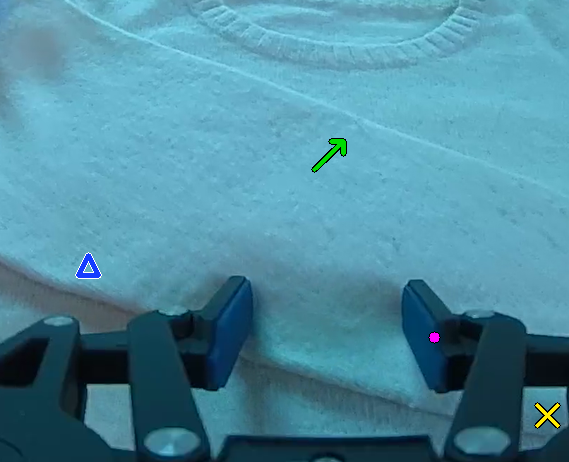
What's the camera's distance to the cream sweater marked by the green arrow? 0.205 m
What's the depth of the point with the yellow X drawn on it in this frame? 0.139 m
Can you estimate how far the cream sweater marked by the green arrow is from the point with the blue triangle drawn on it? 0.108 m
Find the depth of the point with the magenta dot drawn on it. 0.109 m
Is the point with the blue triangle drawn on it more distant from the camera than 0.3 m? No
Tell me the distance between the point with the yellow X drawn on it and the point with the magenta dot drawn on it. 0.065 m
